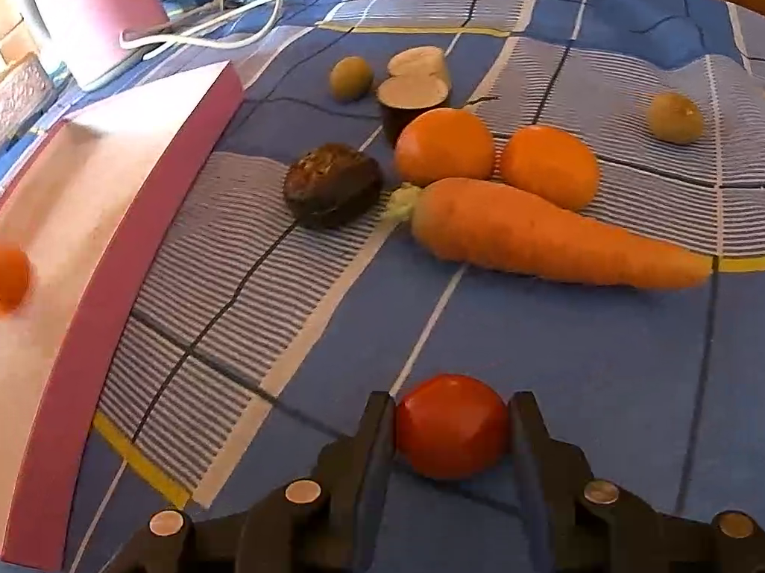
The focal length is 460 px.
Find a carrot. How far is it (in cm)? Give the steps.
Position in the image: (470, 221)
Endpoints: (542, 277), (555, 206)
Size in pixels = √((555 - 542)² + (277 - 206)²) = 72 px
Physical size ≈ 2.5 cm
Distance from the camera = focal length · physical size / size in pixels = 460 · 2.5 / 72 = 16.0 cm
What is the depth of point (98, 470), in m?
0.12
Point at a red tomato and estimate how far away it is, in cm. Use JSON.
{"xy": [453, 422], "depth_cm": 11.2}
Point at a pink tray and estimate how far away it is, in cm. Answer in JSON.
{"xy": [109, 177], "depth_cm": 23.9}
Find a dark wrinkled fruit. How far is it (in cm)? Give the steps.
Position in the image: (333, 184)
Endpoints: (289, 207), (376, 163)
Size in pixels = √((376 - 289)² + (207 - 163)²) = 97 px
Physical size ≈ 4.1 cm
Distance from the camera = focal length · physical size / size in pixels = 460 · 4.1 / 97 = 19.4 cm
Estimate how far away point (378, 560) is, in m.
0.11
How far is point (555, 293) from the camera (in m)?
0.16
